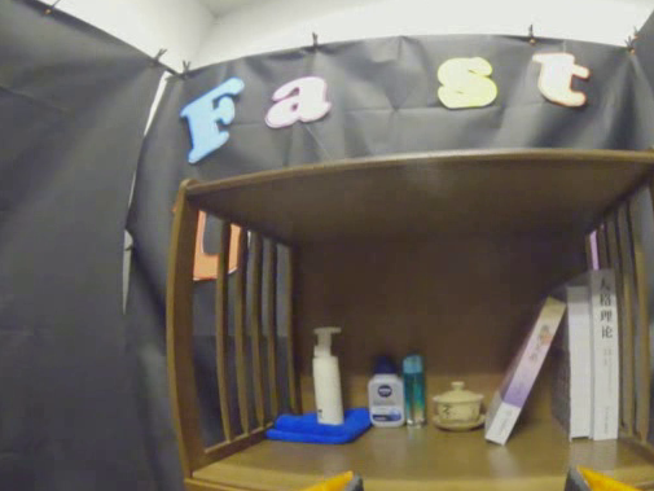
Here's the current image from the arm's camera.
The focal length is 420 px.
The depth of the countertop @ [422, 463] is 44.7cm.
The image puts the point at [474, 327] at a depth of 68.3cm.
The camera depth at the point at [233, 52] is 171.3cm.
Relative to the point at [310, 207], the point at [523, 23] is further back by 78.4cm.
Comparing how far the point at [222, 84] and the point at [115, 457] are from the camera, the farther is the point at [222, 84].
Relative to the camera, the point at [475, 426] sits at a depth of 57.5cm.
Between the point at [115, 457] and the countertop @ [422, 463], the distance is 109.3cm.
